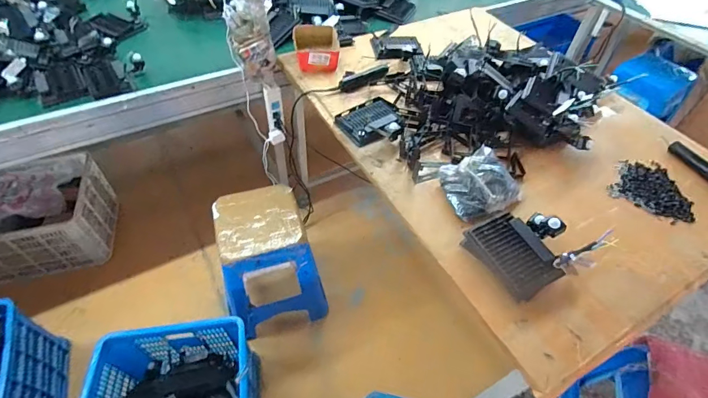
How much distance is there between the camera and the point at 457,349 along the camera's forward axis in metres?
1.51

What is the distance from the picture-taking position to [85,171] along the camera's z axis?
169.7 centimetres

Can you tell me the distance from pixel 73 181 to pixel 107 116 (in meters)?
0.61

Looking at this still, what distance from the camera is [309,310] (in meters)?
1.51

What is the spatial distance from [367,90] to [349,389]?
105.7 cm

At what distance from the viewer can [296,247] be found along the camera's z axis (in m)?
1.24

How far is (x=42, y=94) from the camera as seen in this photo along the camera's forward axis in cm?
122.8

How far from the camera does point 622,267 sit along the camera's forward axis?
2.814 feet

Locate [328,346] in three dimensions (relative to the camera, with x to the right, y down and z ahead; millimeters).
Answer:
(-97, 572, 1456)

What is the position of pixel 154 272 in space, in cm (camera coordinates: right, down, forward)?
(-90.7, 33.5, 170.8)

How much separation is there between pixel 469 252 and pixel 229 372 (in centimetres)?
88.8

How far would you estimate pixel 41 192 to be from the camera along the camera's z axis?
160.7cm

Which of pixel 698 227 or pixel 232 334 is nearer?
pixel 698 227

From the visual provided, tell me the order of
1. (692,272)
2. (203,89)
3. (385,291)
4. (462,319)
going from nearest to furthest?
1. (692,272)
2. (203,89)
3. (462,319)
4. (385,291)

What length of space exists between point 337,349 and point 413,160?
83.6 centimetres

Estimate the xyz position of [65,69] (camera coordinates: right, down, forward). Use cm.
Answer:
(-101.0, -45.2, 131.6)

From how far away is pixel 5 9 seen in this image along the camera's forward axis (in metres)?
1.46

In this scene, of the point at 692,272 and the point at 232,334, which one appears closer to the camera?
the point at 692,272

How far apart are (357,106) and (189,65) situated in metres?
0.79

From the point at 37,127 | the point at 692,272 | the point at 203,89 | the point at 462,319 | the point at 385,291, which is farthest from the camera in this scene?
the point at 385,291

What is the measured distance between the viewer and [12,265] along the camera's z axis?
1570mm

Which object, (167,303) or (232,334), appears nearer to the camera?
(232,334)

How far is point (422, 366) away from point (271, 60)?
1.28 meters
